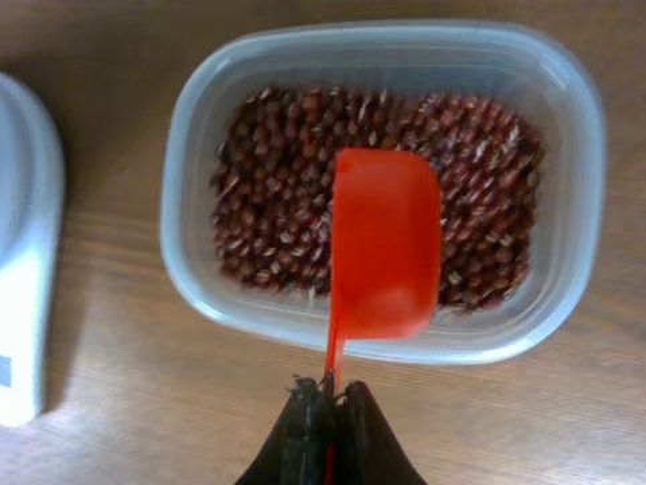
Looking at the point at (429, 421) and the point at (385, 46), the one further back is the point at (429, 421).
From the lens, the point at (360, 319) is about 103mm away.
The point at (537, 54) lies at a distance from the point at (67, 66) of about 297mm.
The distance between the lens and the point at (287, 96) is 190mm.
The z-distance from the camera to the point at (594, 375) is 197mm.
